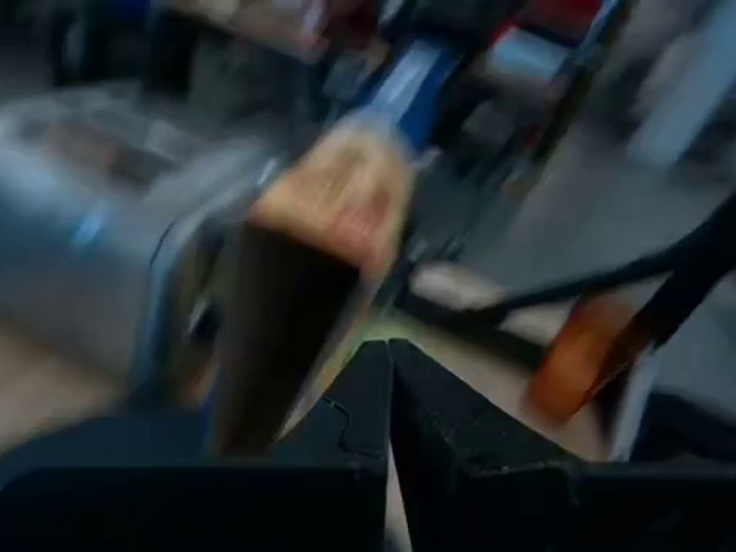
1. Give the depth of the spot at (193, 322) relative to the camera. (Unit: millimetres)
444 millimetres
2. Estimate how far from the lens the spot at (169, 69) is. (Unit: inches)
111.2 inches
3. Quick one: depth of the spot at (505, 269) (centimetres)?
288.9 centimetres
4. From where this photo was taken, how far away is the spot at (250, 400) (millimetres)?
184 millimetres
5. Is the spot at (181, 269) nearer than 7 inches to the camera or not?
No
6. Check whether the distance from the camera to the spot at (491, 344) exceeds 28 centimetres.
Yes
